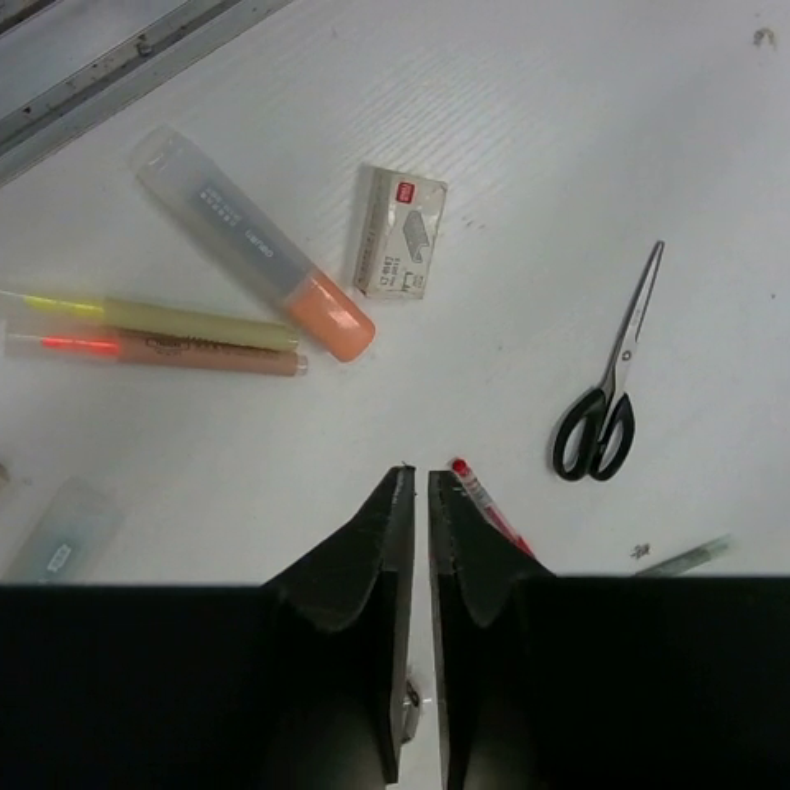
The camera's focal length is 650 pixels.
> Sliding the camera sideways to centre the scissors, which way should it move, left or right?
right
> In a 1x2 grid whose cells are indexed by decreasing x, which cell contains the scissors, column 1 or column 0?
column 0
